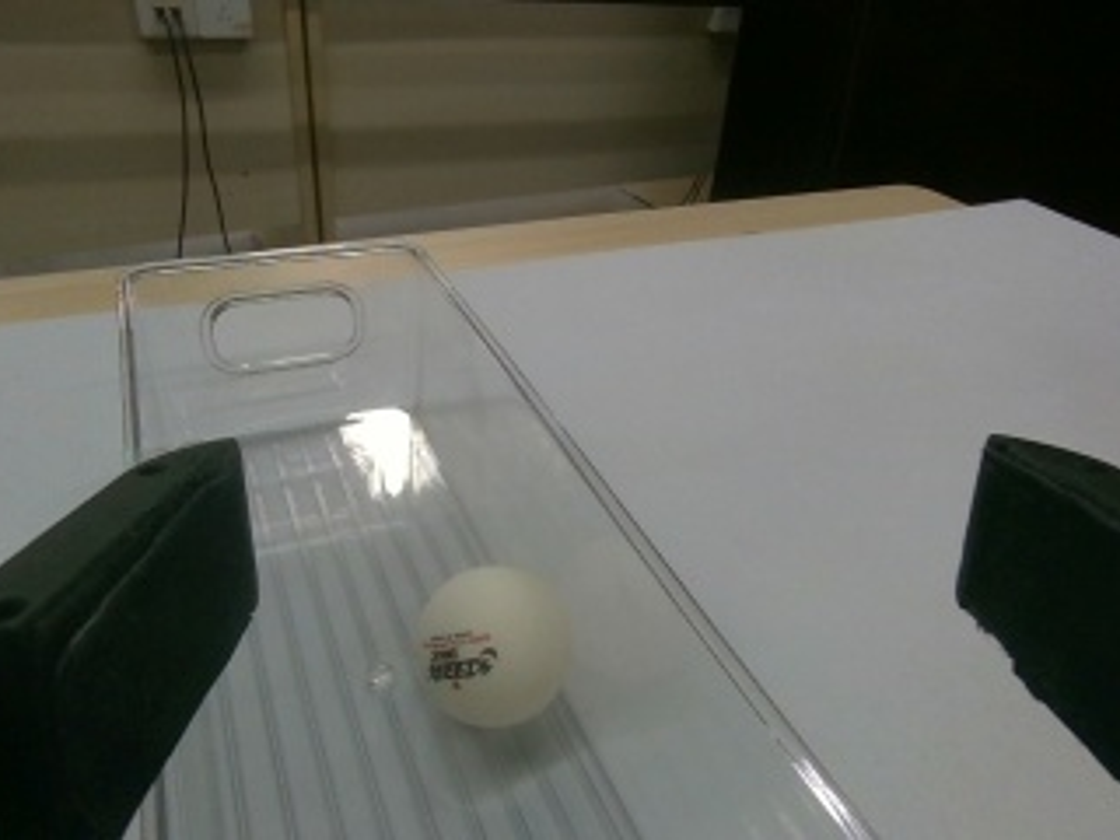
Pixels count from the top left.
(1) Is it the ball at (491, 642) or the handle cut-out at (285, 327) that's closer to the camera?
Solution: The ball.
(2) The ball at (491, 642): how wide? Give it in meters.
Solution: About 0.036 m.
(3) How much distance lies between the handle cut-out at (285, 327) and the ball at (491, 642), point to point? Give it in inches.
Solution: About 6.0 in.
